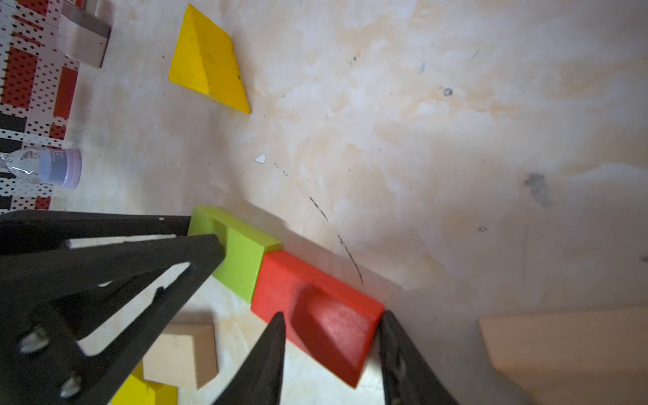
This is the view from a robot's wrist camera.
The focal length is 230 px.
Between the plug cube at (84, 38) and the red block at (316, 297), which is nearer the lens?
Looks like the red block.
